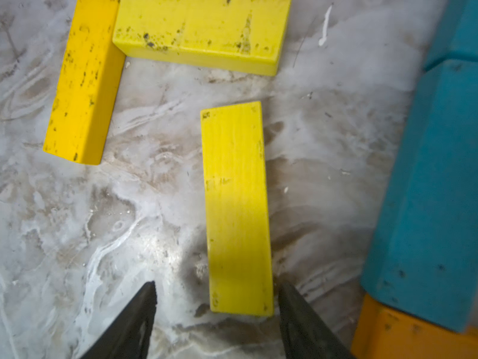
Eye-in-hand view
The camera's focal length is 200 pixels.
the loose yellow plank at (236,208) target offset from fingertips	Right: 1 cm, up: 4 cm and forward: 1 cm
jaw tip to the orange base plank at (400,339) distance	7 cm
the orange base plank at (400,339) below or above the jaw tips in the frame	Below
